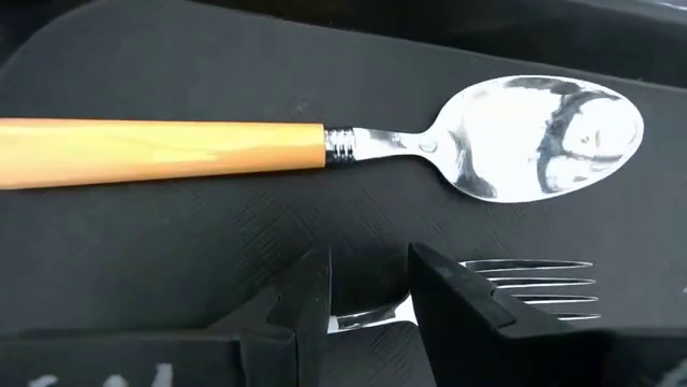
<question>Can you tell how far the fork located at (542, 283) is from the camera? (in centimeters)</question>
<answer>about 12.2cm</answer>
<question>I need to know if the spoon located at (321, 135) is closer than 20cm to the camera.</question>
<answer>yes</answer>
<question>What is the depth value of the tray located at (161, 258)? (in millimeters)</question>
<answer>about 102mm</answer>
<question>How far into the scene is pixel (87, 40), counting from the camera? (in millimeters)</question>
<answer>about 102mm</answer>
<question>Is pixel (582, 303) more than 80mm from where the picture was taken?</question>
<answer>yes</answer>
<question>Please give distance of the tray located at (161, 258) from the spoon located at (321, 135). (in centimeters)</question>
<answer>about 6.0cm</answer>
